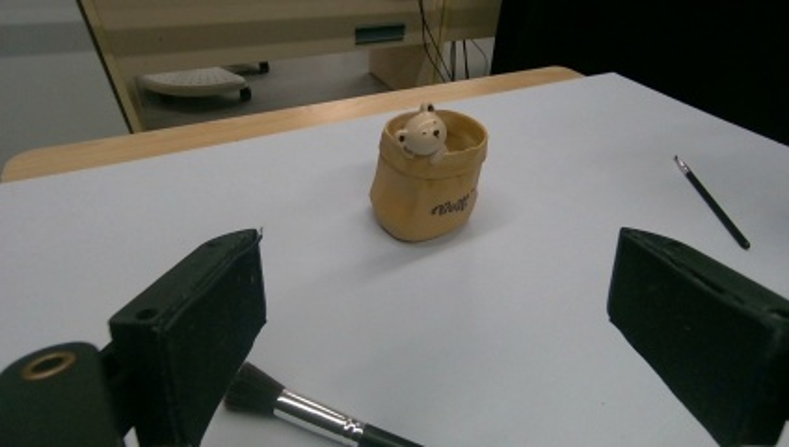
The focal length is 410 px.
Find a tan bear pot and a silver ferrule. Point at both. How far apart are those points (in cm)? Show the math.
Tan bear pot: at (423, 190), depth ≈ 28.3 cm
Silver ferrule: at (302, 412), depth ≈ 20.4 cm
Gap across the image ≈ 13.6 cm
Depth gap = 28.3 - 20.4 = 7.9 cm
Total distance = √(gap across the image² + depth gap²) = √(13.6² + 7.9²) = 15.7 cm
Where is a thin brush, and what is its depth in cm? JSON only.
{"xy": [259, 395], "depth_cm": 20.6}
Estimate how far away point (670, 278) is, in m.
0.07
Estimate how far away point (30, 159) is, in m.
0.40
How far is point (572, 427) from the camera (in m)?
0.21
